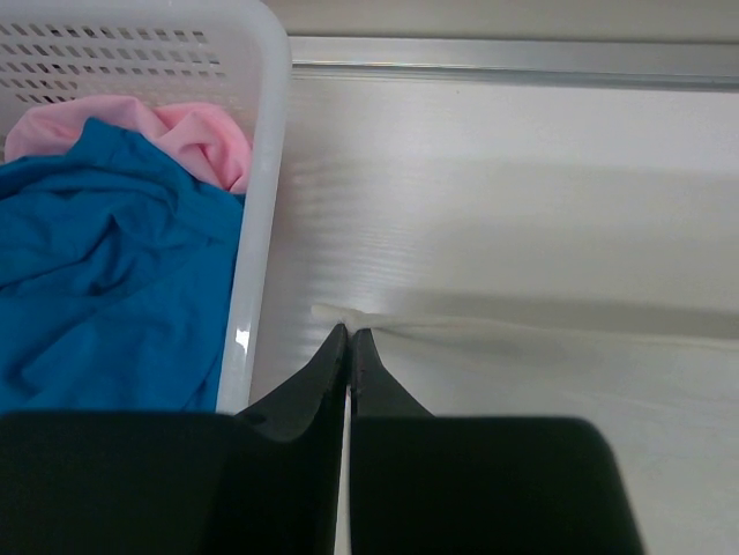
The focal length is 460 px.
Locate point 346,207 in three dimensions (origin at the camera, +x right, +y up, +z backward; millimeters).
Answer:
(-15, 49, -302)

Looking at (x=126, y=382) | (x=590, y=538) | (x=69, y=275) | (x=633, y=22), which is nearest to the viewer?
(x=590, y=538)

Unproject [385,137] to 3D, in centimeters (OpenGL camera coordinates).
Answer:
(1.0, 9.6, -30.2)

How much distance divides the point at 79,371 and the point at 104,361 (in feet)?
0.04

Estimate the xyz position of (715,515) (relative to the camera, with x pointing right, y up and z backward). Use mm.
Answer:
(197, -133, -256)

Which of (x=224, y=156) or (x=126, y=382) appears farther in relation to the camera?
(x=224, y=156)

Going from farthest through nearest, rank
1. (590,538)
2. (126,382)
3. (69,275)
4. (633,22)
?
(633,22) → (69,275) → (126,382) → (590,538)

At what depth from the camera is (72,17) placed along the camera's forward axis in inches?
8.86

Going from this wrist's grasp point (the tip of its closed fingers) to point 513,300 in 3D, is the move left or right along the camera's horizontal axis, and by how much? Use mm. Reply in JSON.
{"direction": "right", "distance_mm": 96}

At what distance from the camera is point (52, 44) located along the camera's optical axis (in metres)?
0.24

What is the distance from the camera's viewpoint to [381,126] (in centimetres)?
30.3

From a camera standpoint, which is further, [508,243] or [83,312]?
[508,243]

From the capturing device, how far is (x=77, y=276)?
26.3cm

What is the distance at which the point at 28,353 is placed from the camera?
23.3 cm

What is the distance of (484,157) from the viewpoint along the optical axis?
0.960 ft

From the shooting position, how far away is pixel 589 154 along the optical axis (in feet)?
0.93

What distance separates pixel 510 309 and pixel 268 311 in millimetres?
157

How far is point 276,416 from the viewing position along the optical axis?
7.6 cm

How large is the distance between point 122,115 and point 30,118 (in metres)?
0.06

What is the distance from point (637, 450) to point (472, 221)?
168mm

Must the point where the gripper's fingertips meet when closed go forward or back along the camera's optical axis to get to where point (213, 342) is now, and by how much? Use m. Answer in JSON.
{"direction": "forward", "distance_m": 0.095}

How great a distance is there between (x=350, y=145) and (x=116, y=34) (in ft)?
0.47

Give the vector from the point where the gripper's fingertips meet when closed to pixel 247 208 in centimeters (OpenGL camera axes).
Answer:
(-4.7, 4.9, -4.9)

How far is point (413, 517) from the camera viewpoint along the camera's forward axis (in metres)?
0.03

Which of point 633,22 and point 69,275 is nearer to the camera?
point 69,275

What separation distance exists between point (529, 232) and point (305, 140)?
6.32 inches

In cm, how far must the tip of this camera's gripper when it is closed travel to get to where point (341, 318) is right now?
14.5
